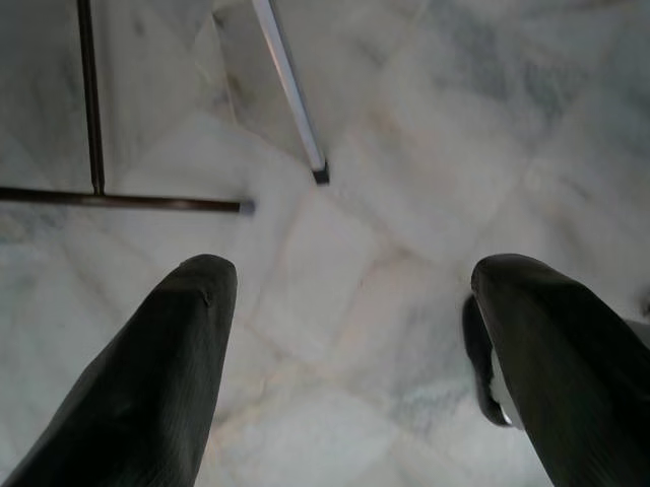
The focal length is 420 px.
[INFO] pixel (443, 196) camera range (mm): 626
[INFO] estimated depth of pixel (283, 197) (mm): 672
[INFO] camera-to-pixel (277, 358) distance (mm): 674
